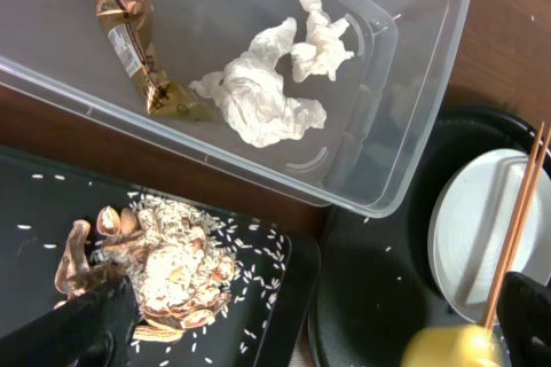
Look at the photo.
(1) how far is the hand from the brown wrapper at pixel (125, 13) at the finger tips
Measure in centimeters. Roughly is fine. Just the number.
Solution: 23
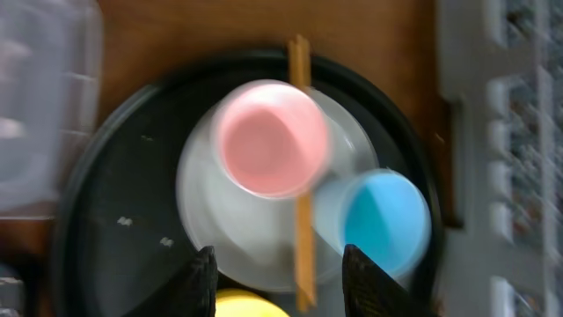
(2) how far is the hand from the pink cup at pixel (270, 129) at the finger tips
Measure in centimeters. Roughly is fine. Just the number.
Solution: 11
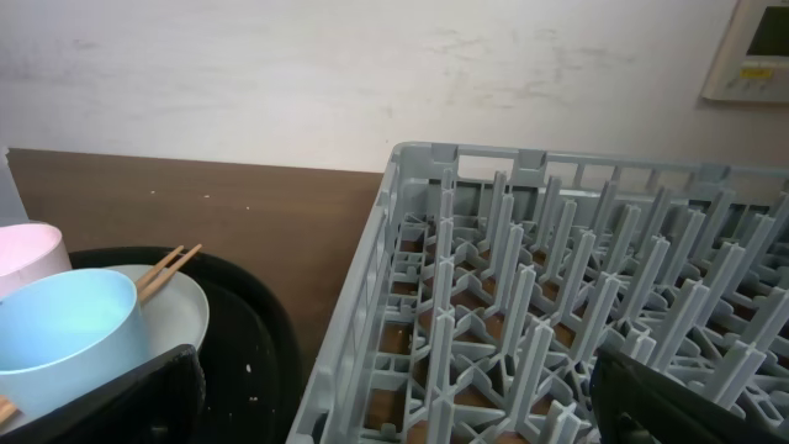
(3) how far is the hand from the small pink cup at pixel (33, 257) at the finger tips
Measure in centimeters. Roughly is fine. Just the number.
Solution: 31
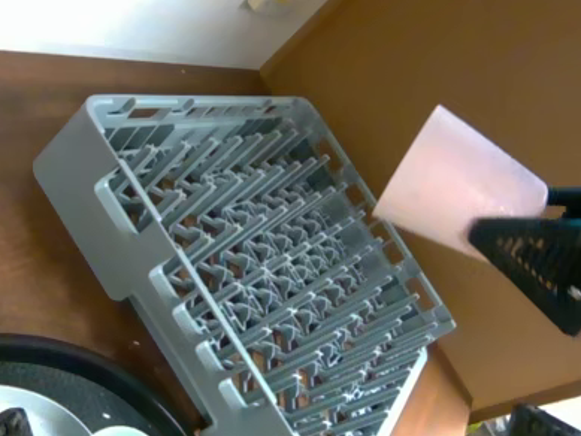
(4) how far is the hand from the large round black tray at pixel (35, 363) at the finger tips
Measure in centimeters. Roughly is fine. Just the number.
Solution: 36
